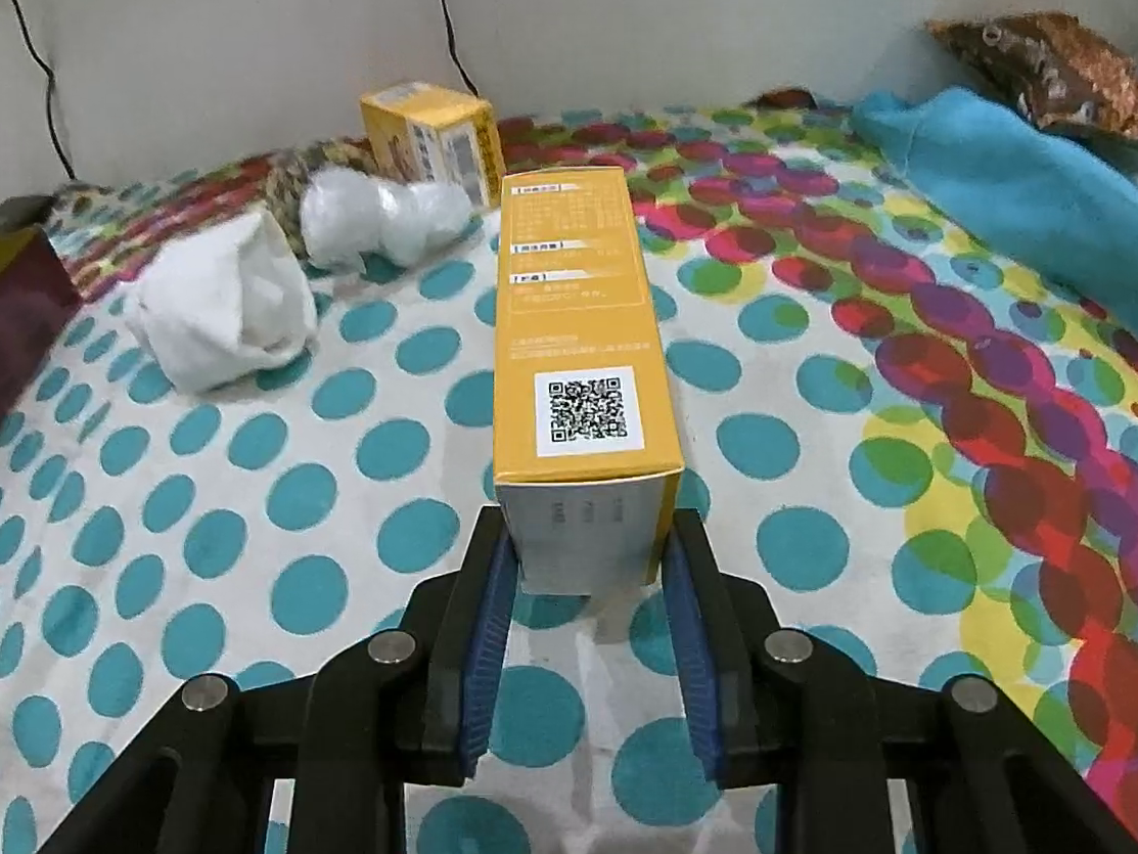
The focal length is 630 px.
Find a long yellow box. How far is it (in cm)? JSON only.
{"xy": [588, 450], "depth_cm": 9.6}
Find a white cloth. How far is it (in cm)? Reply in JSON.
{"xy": [219, 307], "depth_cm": 19.2}
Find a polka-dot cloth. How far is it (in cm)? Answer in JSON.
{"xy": [951, 468], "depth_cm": 15.8}
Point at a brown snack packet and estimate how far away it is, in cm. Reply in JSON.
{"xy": [1059, 72], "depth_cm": 21.4}
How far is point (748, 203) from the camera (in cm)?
26.9
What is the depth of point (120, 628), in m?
0.142
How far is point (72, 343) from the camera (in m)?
0.259
